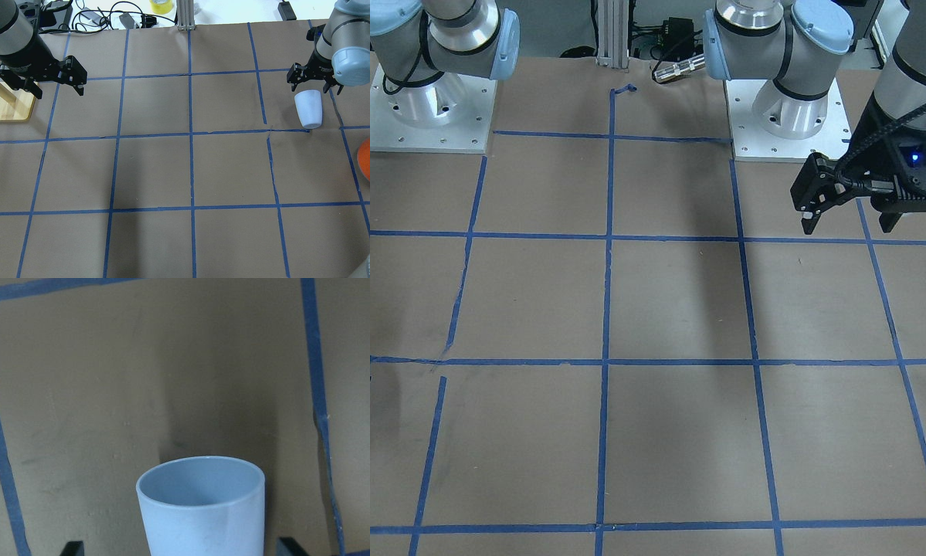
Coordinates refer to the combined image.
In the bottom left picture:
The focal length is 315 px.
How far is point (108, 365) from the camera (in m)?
0.22
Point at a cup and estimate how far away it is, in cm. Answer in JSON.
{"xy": [204, 526], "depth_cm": 16.7}
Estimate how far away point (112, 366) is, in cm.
22.4
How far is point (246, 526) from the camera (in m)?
0.17
